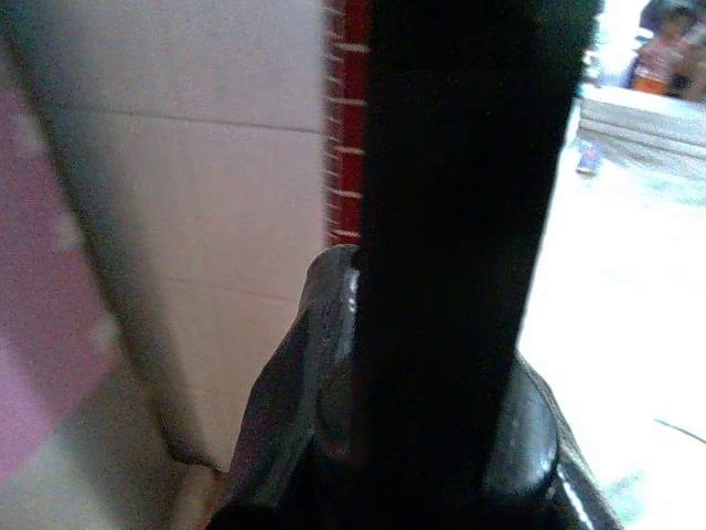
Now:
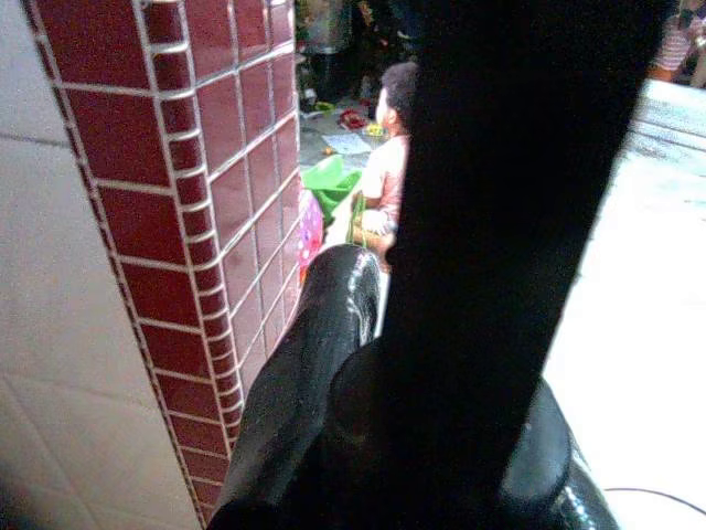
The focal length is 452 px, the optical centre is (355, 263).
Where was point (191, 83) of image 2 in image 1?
hidden
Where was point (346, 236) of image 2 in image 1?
hidden
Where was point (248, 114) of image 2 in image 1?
hidden
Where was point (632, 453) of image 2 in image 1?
[628, 395]
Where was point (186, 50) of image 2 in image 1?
hidden
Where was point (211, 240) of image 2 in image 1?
hidden
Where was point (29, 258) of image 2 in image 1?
[265, 198]
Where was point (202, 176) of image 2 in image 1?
hidden
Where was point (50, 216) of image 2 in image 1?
[292, 170]
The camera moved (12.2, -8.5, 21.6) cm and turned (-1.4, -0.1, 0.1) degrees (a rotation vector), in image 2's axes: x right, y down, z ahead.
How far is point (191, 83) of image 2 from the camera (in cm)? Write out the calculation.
Match in image 1: hidden, so can't triangulate
Depth ≈ 22.4 cm
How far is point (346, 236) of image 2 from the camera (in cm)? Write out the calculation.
Match in image 1: hidden, so can't triangulate
Depth ≈ 98.5 cm
